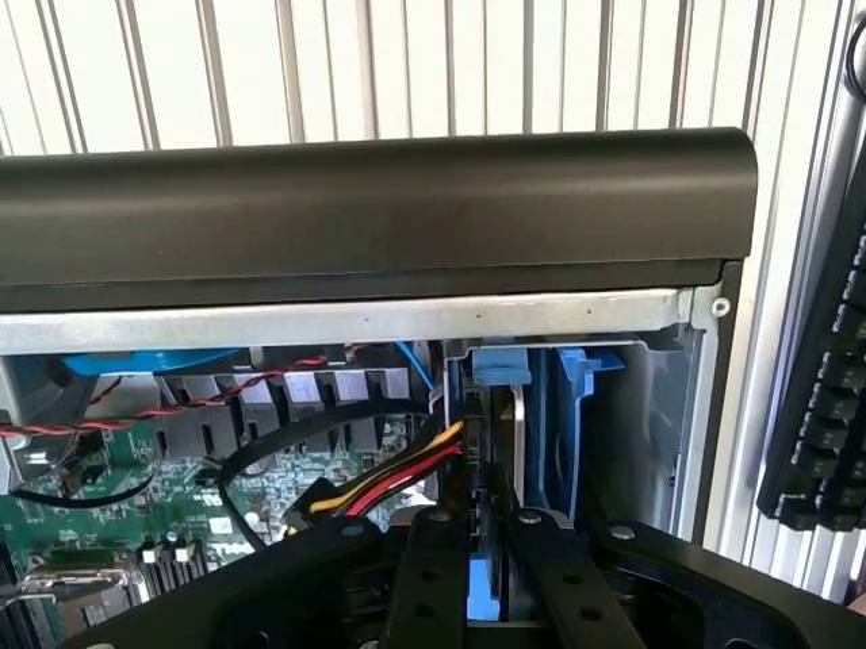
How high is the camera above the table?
The camera is at 12.1 inches.
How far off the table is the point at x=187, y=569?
It's 1.1 inches up.
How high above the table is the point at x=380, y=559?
Its height is 8.8 inches.
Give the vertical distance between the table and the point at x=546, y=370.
It's 4.9 inches up.
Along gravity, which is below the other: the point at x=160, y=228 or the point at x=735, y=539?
The point at x=735, y=539 is lower.
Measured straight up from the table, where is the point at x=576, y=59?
Its height is 0.0 inches.
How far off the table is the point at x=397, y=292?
It's 6.9 inches up.
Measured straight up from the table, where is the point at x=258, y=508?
Its height is 0.9 inches.
